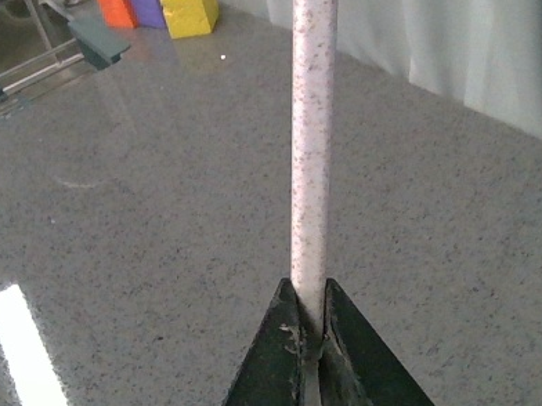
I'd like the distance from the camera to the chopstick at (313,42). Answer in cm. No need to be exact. 8 cm
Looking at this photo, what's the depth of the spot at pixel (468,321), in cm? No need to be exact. 36 cm
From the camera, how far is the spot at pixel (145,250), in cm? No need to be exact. 47 cm
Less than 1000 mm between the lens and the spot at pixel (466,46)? yes
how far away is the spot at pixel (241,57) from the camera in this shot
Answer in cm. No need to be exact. 69 cm
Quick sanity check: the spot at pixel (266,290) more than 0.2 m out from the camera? yes
